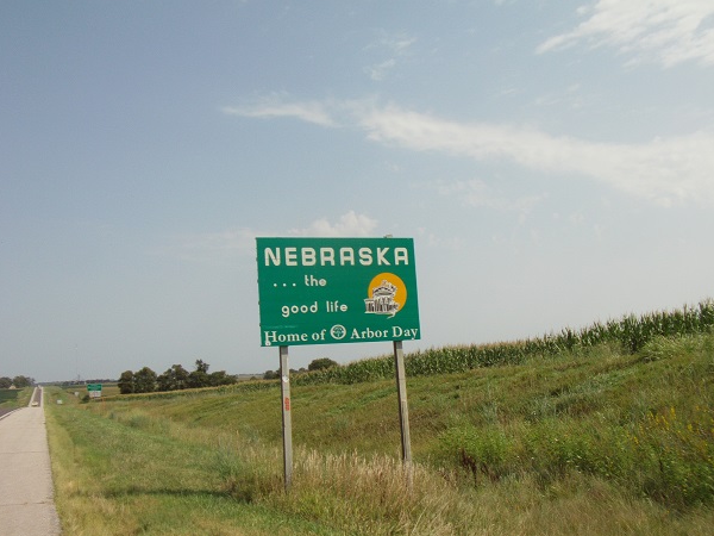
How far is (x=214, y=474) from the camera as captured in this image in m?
13.6

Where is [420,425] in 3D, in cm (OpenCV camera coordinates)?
(205, 508, 2153)

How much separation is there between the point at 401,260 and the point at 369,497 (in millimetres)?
4351

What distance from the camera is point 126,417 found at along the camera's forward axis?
38.6 meters

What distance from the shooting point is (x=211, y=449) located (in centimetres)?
1910

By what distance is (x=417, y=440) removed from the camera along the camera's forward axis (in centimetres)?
1950

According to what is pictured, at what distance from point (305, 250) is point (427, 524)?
511cm

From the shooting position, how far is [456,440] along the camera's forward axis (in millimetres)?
15253

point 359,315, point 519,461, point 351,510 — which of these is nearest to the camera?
point 351,510

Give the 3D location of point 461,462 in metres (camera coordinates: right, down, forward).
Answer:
(2.30, 4.30, 14.79)

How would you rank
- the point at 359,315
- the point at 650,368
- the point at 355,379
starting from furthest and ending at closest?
1. the point at 355,379
2. the point at 650,368
3. the point at 359,315

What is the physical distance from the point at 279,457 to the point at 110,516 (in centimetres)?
428

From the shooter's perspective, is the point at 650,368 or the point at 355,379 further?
the point at 355,379

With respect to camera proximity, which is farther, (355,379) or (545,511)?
(355,379)

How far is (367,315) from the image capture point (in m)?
11.7

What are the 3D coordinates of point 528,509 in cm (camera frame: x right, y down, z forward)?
(282, 395, 1099)

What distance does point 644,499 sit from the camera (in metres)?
10.1

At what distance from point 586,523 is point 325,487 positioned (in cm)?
381

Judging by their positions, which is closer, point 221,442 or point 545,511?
point 545,511

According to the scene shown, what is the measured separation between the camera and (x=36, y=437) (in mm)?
26595

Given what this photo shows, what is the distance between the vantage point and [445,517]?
9292 millimetres

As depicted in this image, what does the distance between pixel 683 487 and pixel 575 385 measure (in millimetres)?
9422

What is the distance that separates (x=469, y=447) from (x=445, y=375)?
625 inches
